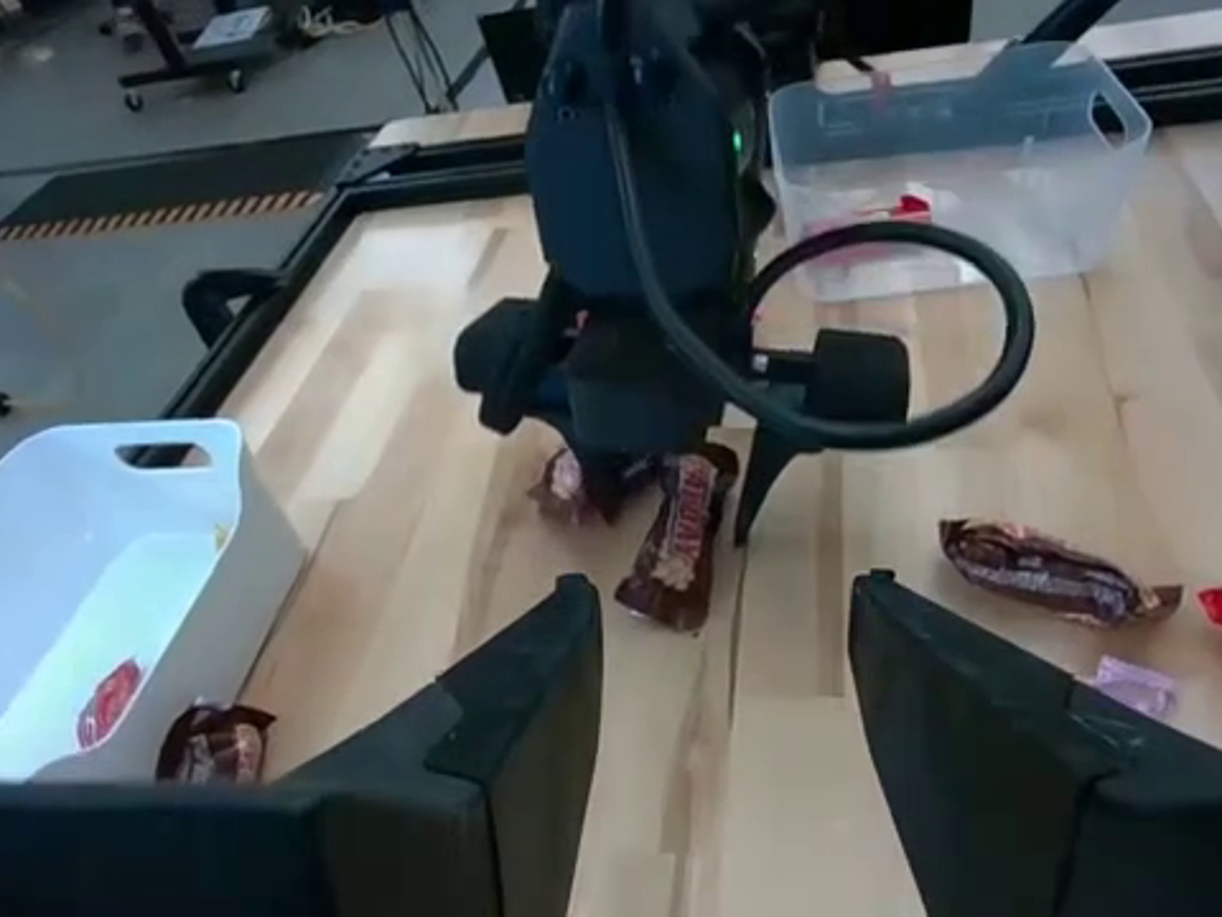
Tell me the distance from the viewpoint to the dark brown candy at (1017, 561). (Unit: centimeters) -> approx. 32.7 centimeters
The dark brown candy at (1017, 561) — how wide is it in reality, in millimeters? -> approx. 26 millimeters
